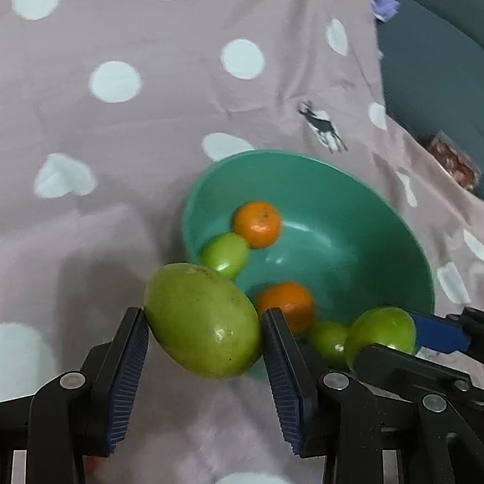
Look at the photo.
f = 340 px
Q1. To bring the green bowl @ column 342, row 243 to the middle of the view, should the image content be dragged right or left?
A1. left

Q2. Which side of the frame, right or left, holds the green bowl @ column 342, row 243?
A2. right

